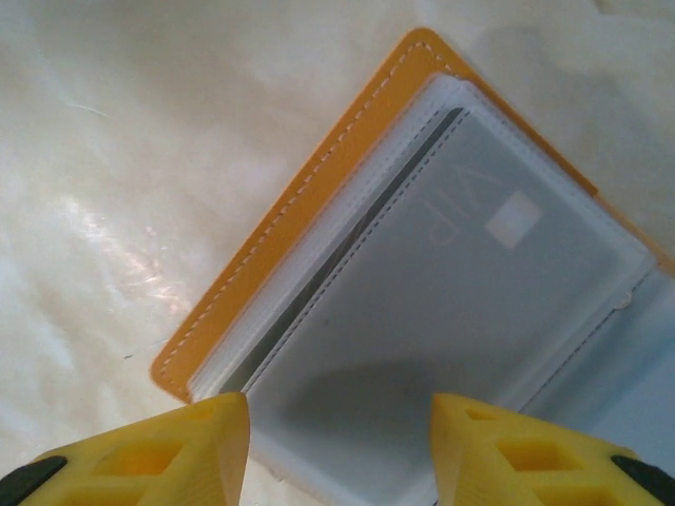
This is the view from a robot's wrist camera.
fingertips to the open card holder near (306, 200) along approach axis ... 0.9 inches
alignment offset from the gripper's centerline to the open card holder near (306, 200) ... left: 0.3 inches / up: 1.7 inches
